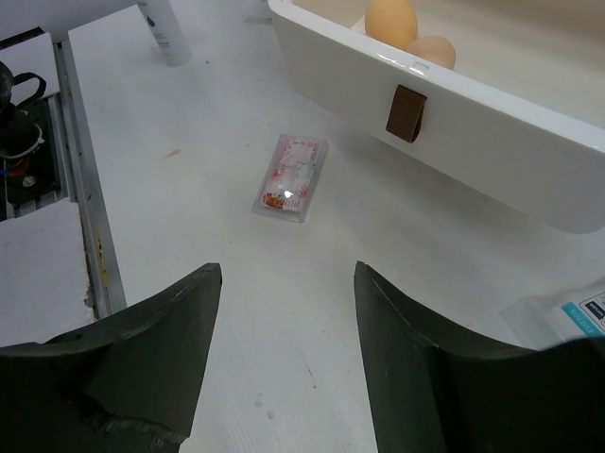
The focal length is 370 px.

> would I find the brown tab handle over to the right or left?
Right.
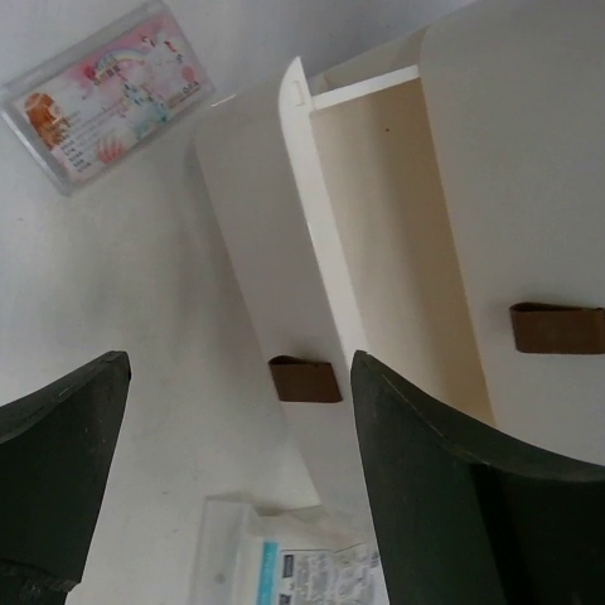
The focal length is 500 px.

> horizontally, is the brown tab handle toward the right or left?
Right.
